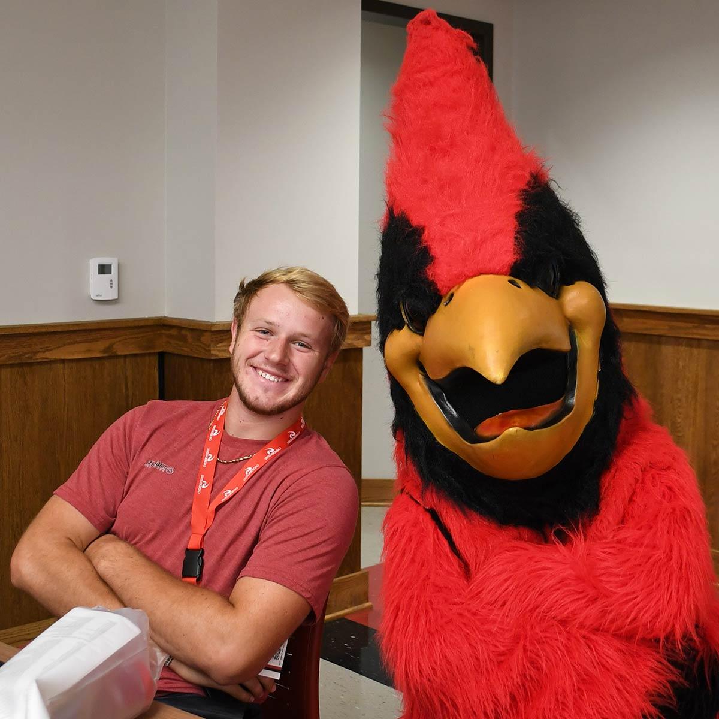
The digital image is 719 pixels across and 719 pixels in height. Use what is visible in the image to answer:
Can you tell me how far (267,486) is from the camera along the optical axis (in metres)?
1.50

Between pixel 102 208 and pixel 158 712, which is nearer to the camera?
pixel 158 712

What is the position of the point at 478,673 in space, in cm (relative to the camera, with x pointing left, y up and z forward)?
(-16, -42, 125)

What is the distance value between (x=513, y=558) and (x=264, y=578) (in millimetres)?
367

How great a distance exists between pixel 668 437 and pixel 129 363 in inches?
71.7

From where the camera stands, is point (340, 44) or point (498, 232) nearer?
point (498, 232)

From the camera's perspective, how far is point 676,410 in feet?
11.6

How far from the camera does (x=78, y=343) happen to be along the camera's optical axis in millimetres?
2670

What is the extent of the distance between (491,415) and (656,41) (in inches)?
107

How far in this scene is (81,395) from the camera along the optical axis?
270 cm

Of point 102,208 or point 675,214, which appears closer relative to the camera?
point 102,208

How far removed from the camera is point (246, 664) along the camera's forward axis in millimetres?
1306

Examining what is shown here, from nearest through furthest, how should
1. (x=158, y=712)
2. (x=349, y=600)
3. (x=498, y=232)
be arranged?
(x=158, y=712) → (x=498, y=232) → (x=349, y=600)

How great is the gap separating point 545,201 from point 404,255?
227mm

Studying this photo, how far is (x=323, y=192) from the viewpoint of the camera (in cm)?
293

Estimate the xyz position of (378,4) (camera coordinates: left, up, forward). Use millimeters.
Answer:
(-67, 1258, 3260)

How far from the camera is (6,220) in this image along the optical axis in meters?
2.50

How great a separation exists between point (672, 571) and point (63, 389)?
75.5 inches

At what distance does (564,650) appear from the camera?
1.22 meters

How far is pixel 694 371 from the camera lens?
3.46 m

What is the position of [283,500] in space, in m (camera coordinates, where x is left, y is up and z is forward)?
(0.12, -0.22, 1.47)

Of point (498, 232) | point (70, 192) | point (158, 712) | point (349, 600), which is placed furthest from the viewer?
point (349, 600)

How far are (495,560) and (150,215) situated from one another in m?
1.87
